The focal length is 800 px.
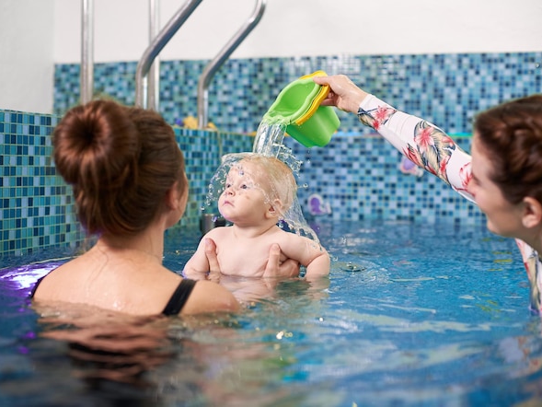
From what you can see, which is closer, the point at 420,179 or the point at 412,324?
the point at 412,324

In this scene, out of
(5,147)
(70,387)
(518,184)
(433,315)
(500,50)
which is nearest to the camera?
(70,387)

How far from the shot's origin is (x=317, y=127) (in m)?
3.60

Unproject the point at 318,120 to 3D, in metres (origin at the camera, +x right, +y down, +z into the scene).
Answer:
(0.21, -0.37, 3.58)

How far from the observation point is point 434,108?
714 cm

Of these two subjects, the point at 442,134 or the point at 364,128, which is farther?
the point at 364,128

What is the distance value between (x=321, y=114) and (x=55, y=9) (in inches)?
204

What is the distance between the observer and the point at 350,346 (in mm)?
2080

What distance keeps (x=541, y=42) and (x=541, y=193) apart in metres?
5.21

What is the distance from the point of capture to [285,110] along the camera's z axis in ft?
12.1

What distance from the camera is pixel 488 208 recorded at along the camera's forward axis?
2.25 metres

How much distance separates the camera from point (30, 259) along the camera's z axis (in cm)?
395

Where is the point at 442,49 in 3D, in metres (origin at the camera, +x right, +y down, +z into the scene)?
(1.53, -1.37, 7.10)

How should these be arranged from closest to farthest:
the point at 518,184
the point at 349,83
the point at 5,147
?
the point at 518,184 < the point at 349,83 < the point at 5,147

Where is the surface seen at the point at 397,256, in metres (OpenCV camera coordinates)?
(0.70, 0.29, 4.40)

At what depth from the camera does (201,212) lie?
6.38m

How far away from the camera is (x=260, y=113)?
7515 millimetres

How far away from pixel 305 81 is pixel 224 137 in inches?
132

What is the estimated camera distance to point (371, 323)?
2405 mm

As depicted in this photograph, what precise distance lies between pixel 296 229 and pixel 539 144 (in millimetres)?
2114

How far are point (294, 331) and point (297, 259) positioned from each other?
143cm

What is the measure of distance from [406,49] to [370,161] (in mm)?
1057

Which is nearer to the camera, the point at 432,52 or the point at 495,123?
the point at 495,123
